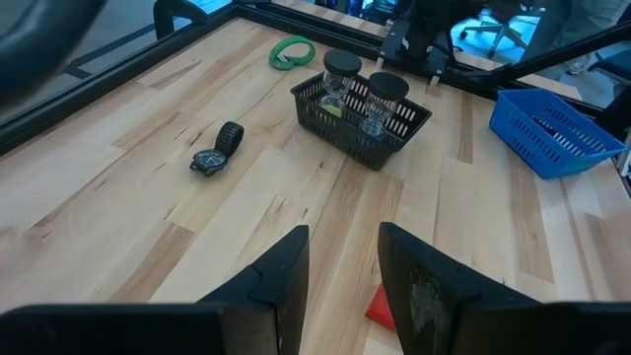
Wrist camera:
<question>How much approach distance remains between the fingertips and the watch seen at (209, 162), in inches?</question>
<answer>About 9.3 inches, forward only.</answer>
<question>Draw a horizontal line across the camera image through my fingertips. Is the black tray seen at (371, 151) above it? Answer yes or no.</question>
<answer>Yes.</answer>
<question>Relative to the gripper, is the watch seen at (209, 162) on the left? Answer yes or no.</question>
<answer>yes</answer>
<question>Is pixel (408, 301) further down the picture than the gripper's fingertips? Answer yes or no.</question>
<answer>Yes.</answer>
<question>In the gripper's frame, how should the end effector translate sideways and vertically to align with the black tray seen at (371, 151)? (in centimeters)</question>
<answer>The gripper should go 5.3 centimeters to the right and 4.3 centimeters down.</answer>
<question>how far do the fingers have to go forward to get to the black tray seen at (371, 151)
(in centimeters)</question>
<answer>Around 27.6 centimeters to go.</answer>
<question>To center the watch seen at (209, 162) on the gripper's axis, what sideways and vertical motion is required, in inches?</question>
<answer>In the end effector's frame, pointing the fingers straight at the watch seen at (209, 162) calls for a shift of 5.1 inches to the left and 1.7 inches down.</answer>
